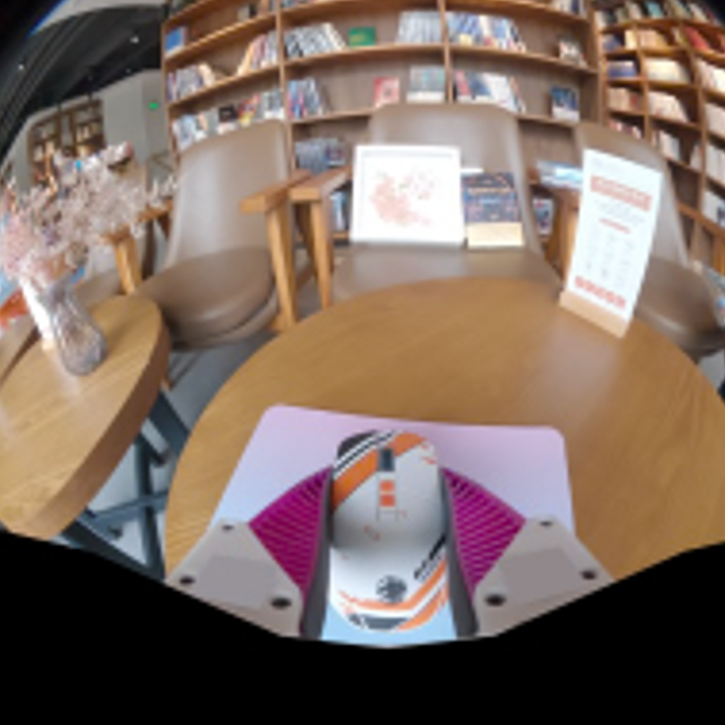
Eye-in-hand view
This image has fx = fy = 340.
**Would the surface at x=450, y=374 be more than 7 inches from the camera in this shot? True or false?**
True.

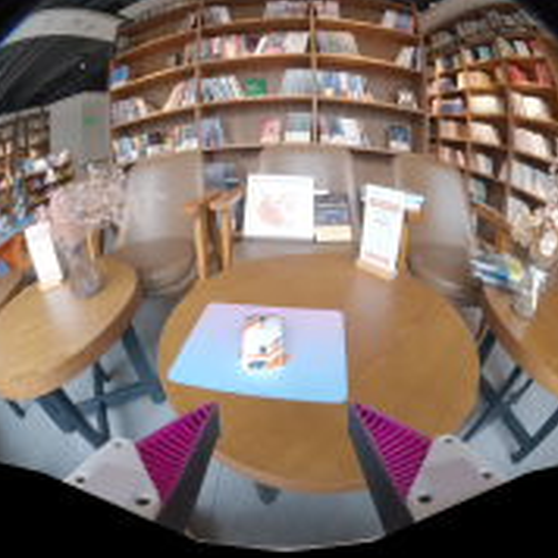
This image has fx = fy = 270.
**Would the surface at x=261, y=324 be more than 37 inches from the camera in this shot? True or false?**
False.

